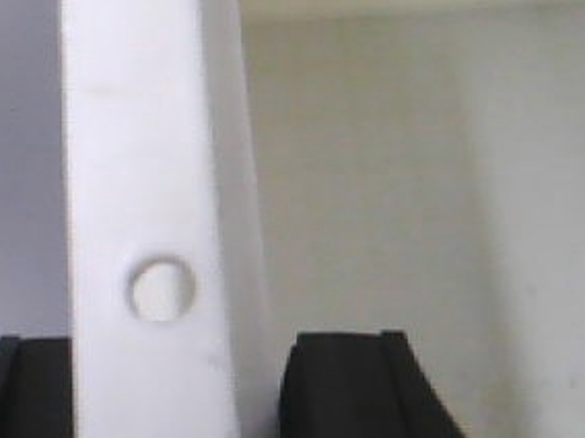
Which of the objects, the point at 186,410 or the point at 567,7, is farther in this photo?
the point at 567,7

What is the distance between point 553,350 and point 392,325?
0.156 feet

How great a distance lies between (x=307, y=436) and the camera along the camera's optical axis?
0.093 m

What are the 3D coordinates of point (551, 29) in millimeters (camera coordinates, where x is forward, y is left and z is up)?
(350, -87, 64)

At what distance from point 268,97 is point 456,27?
6.9 centimetres

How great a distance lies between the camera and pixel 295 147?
332mm

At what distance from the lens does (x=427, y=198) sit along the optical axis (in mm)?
333

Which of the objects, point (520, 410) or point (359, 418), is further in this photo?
point (520, 410)

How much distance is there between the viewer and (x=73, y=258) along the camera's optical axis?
9.5 centimetres

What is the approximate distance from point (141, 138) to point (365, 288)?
224 mm

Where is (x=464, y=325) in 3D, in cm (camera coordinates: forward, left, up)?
(31.9, -5.2, -3.2)

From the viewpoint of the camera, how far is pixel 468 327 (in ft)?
1.048

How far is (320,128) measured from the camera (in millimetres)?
340

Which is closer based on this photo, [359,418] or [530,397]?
[359,418]

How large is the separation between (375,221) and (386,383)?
0.232 m

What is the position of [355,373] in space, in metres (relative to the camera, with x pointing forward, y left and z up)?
(0.101, -0.006, -0.015)

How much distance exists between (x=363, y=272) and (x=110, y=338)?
23.4 centimetres

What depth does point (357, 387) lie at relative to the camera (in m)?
0.099

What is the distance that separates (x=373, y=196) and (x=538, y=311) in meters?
0.061

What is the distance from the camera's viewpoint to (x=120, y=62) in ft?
0.331

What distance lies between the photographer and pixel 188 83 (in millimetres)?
101
